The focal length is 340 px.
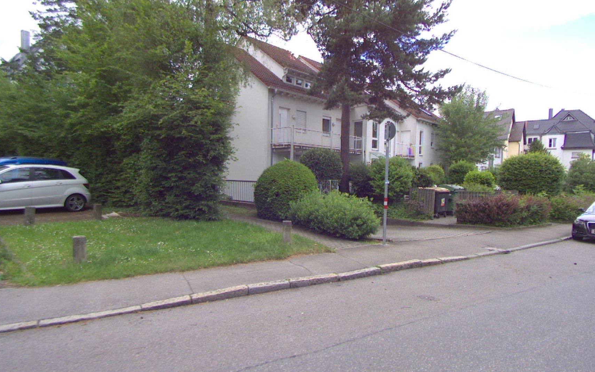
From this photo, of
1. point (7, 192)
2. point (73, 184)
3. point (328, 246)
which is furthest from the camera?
point (73, 184)

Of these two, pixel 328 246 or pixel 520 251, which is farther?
pixel 520 251

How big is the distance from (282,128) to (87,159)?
32.3 ft

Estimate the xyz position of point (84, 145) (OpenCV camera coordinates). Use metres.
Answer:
(-8.67, -1.60, 13.68)

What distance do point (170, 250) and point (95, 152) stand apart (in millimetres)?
8873

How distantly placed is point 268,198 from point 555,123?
78.6 m

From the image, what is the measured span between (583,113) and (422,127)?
202 feet

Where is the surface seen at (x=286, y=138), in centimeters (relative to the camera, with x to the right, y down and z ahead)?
(-69, -290, 2173)

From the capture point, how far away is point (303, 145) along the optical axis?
2049cm

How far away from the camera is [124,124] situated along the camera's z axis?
10955 mm

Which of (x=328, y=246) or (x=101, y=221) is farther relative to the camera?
(x=101, y=221)

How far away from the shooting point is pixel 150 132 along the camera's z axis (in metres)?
9.88

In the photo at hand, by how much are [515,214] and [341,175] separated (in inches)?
322

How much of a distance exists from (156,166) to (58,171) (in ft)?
14.9

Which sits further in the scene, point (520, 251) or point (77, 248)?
point (520, 251)

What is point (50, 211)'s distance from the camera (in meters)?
11.1

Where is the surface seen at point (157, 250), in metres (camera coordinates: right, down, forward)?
(-2.72, 1.20, 6.51)

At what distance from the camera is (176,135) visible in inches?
374

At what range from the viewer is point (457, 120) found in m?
30.8

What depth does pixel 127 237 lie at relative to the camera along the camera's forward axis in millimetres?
7312

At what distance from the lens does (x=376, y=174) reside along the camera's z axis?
16115mm

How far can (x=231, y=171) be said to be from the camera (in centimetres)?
2261

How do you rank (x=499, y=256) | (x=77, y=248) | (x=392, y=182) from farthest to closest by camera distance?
(x=392, y=182)
(x=499, y=256)
(x=77, y=248)
